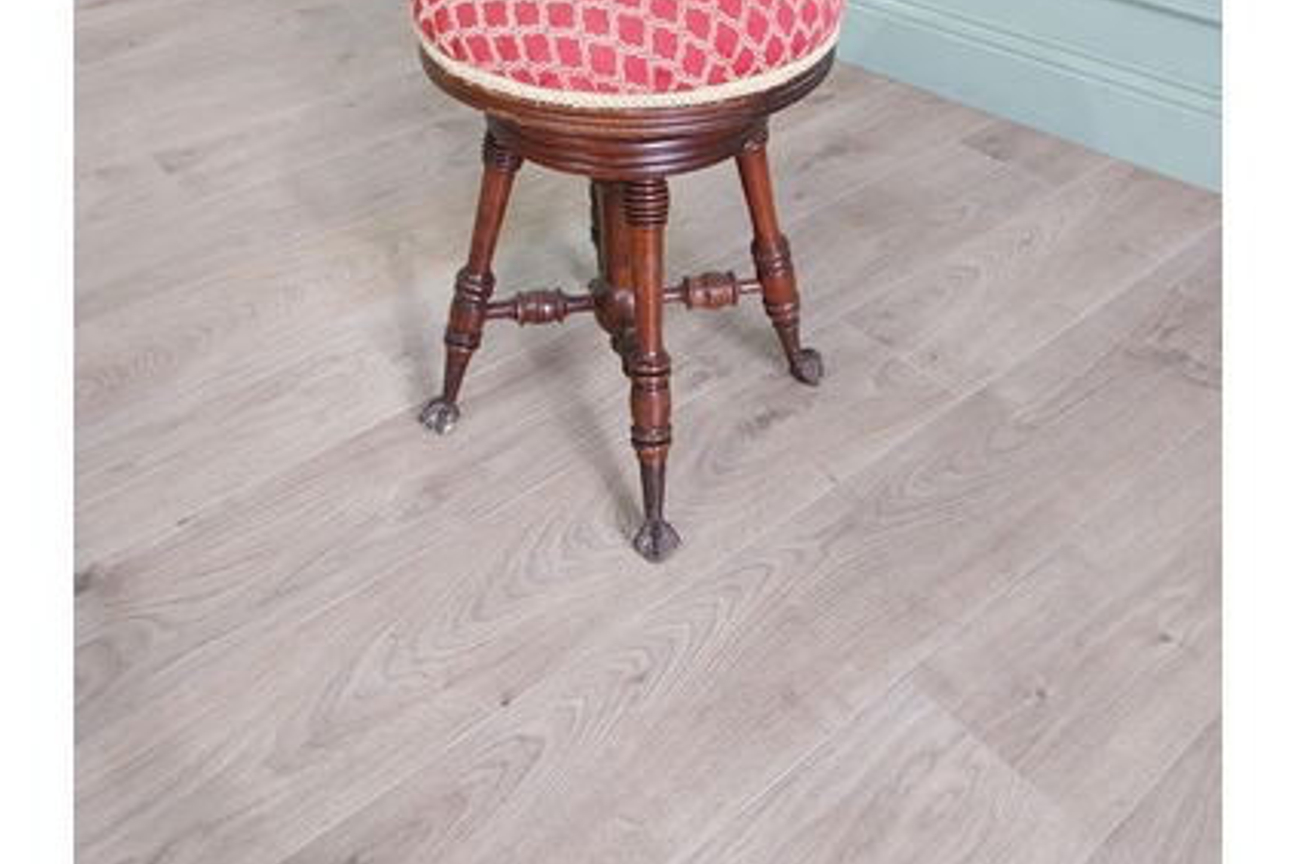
The width across the turned wooden leg at pixel (x=651, y=360) works out to four centimetres.
The longest side of the white braid trim is approximately thirty-one centimetres.
The white braid trim lies at roughly one hundred twenty-nine centimetres from the camera.
The direct distance between the turned wooden leg at pixel (x=651, y=360) and the white braid trim at pixel (x=626, y=99) works out to twenty-eight centimetres.
